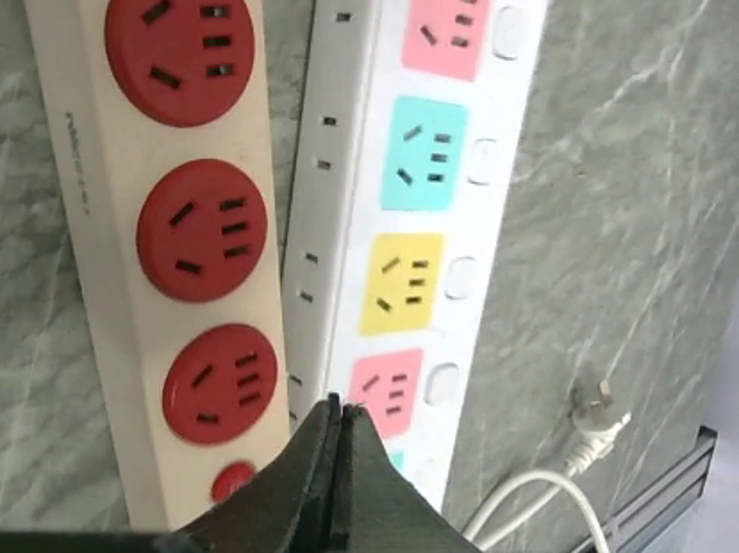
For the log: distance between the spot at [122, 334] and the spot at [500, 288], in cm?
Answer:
19.4
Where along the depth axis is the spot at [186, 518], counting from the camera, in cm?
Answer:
19.9
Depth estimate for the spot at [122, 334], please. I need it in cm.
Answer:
17.7
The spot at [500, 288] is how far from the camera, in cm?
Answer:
32.6
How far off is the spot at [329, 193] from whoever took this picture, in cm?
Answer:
21.3
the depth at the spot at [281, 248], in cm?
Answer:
23.3
